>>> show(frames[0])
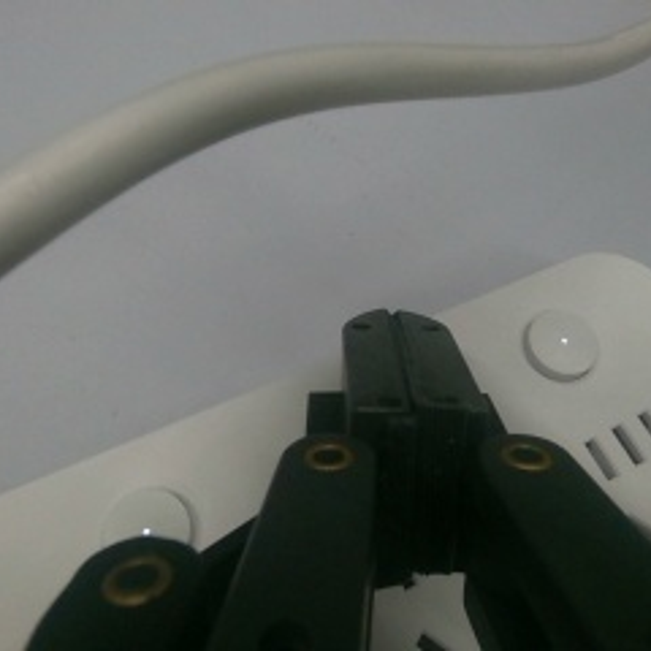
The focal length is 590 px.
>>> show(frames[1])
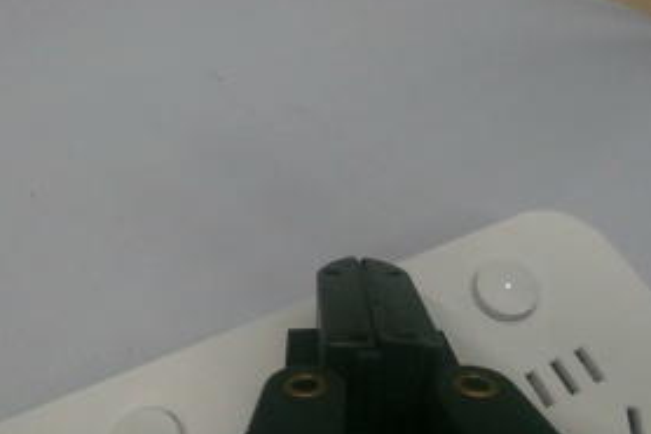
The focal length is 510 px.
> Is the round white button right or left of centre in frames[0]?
Right
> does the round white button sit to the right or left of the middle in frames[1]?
Right
